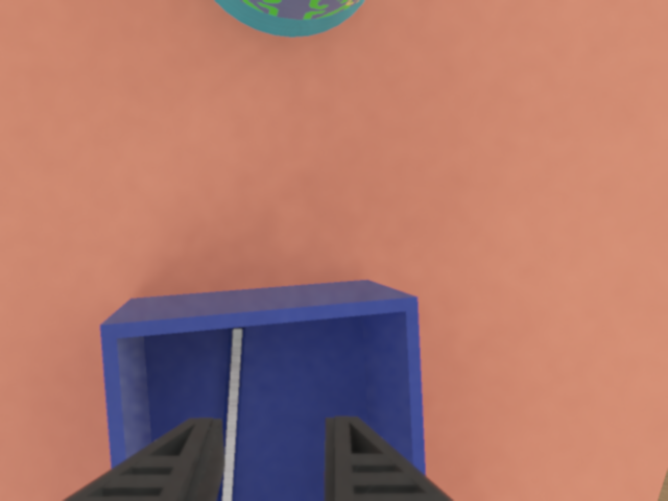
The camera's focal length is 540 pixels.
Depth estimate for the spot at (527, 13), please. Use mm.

184 mm

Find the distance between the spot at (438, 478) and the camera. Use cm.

18 cm

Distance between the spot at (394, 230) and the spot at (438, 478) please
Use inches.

3 in

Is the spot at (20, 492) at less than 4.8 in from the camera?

no

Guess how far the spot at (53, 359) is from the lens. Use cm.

16 cm

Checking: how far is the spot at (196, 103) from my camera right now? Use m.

0.16 m

